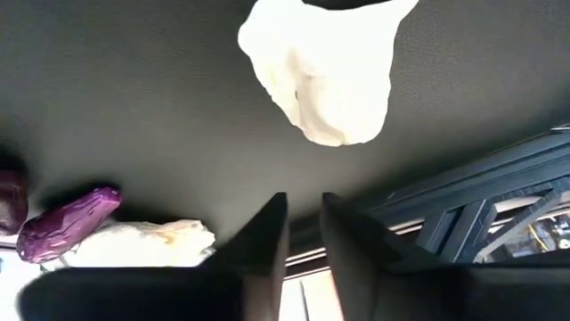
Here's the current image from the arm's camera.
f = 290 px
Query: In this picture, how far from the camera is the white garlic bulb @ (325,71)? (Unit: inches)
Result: About 2.5 inches
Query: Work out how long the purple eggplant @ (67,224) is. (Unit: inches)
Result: About 1.9 inches
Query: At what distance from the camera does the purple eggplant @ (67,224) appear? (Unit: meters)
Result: About 0.124 meters
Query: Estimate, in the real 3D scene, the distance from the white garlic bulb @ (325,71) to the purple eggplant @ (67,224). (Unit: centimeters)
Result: About 13.0 centimeters
